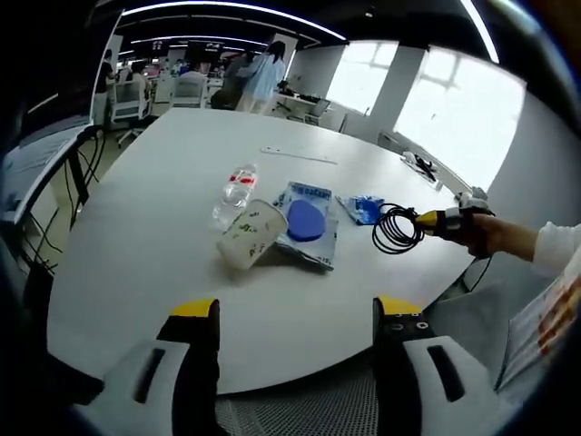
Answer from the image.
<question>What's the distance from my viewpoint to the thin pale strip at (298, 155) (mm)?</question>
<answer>638 mm</answer>
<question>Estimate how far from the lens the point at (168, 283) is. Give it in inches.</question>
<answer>7.6 in</answer>
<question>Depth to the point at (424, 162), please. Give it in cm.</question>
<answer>146.9 cm</answer>
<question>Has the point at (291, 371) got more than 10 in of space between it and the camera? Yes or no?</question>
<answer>no</answer>
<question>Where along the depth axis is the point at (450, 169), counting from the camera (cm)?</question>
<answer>185.0 cm</answer>
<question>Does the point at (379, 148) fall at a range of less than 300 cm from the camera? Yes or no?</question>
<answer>yes</answer>
